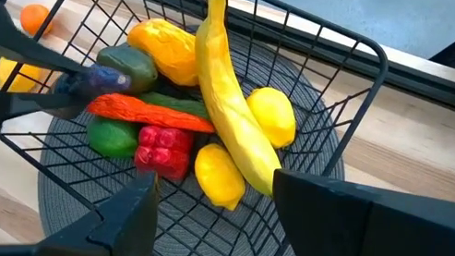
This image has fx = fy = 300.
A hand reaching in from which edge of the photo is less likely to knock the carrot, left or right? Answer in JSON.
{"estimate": "right"}

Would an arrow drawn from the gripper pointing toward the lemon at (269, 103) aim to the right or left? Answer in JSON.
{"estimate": "right"}

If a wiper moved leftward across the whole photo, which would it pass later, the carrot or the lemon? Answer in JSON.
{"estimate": "the carrot"}

